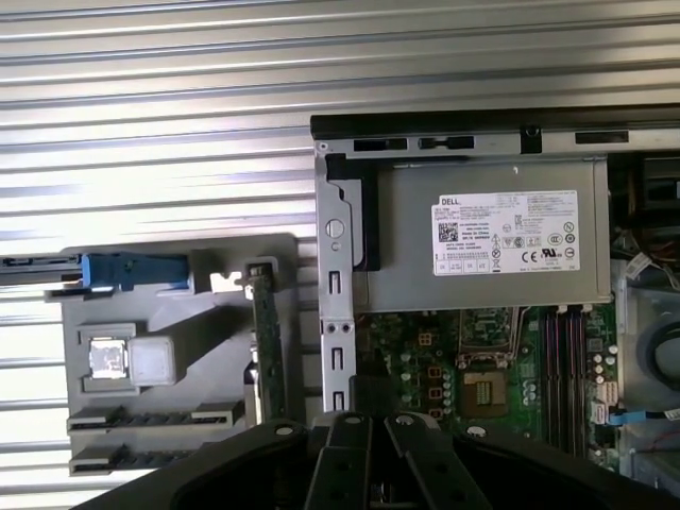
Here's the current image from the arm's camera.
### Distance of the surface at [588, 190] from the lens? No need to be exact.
The surface at [588, 190] appears at a camera distance of 9 inches.

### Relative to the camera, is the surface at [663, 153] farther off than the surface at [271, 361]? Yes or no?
no

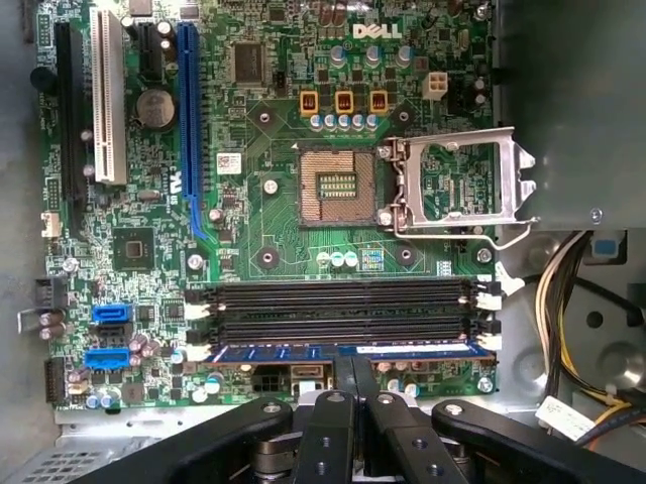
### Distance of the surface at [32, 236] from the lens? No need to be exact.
The surface at [32, 236] appears at a camera distance of 8 inches.

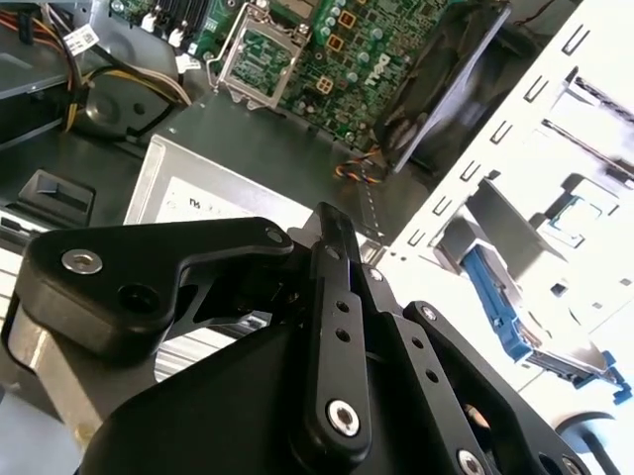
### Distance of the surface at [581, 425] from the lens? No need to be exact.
The surface at [581, 425] appears at a camera distance of 77 inches.

